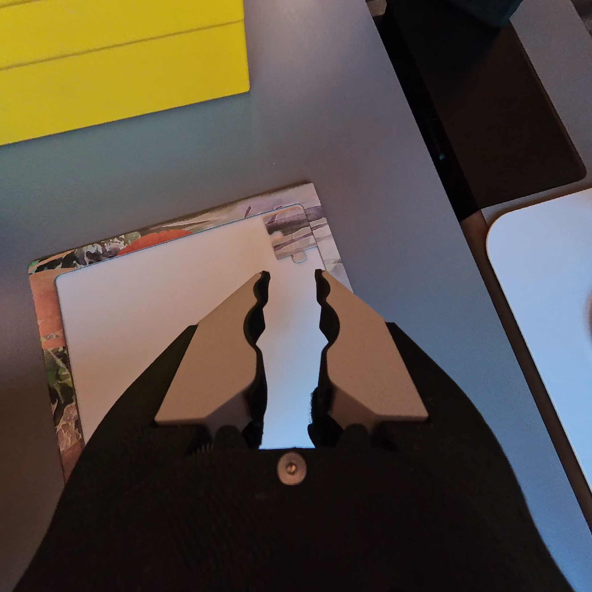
Camera-to-surface at (354,390) range?
[A] 7.0 cm
[B] 4.9 cm
-> [A] 7.0 cm
What depth does the camera see the grey bench located at (320,112) at?
[A] 48.9 cm
[B] 75.8 cm
[C] 20.4 cm
[D] 31.6 cm
-> [C] 20.4 cm
So is the puzzle tray located at (48,320) further from the camera than 11 cm, would you say?
[A] Yes
[B] No
-> [A] Yes
How far into the scene is the surface at (140,118), counting from the camera?
[A] 20.1 cm
[B] 6.1 cm
[C] 11.0 cm
-> [A] 20.1 cm
camera to the surface at (575,294) distance pls
[A] 18.0 cm
[B] 31.8 cm
-> [A] 18.0 cm
Between the surface at (31,549) and the surface at (436,135), which is at greater depth?
[A] the surface at (436,135)
[B] the surface at (31,549)
-> [A] the surface at (436,135)
need distance the puzzle tray located at (48,320) to the grey bench located at (320,112)
[A] 49.2 cm
[B] 93.8 cm
[C] 13.6 cm
[D] 25.8 cm
-> [D] 25.8 cm
Work out how far the surface at (436,135) is from the surface at (88,525).
[A] 4.5 cm
[B] 28.6 cm
[C] 8.3 cm
[D] 15.4 cm
-> [B] 28.6 cm
